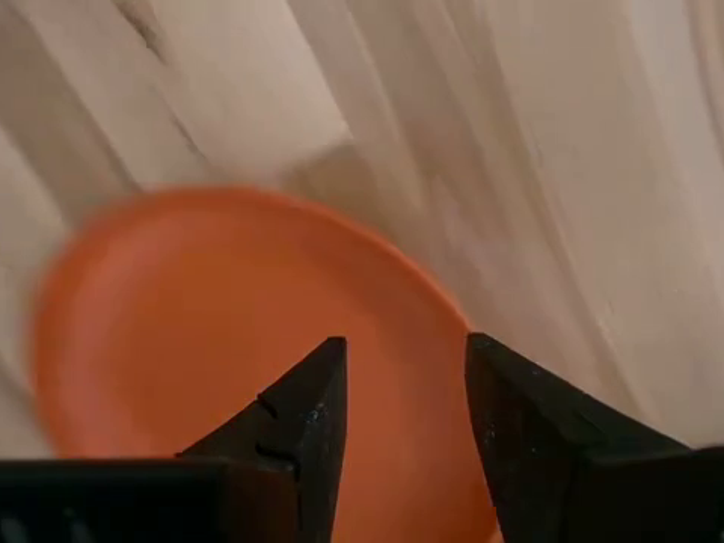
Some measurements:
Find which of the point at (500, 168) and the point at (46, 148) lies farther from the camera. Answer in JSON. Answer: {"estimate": "point at (46, 148)"}
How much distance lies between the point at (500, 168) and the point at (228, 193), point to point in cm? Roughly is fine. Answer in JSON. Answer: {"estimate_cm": 10}
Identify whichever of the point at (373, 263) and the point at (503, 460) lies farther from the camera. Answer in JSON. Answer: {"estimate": "point at (373, 263)"}
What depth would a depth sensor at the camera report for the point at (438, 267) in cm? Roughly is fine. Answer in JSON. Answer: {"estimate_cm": 18}
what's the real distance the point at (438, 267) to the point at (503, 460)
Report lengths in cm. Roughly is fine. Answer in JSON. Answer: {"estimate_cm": 10}
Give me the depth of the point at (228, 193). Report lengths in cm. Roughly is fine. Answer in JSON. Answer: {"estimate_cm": 19}
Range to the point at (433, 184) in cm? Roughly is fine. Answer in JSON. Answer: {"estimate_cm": 17}
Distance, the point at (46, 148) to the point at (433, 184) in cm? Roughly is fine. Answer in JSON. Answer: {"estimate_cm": 16}
